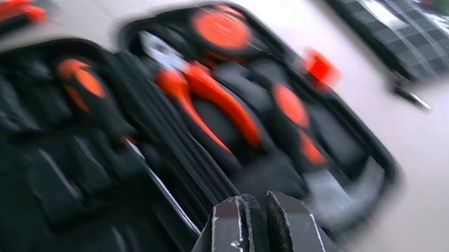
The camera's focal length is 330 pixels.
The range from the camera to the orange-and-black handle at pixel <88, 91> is 24.1 cm.
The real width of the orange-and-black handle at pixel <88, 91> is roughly 2.5 cm.
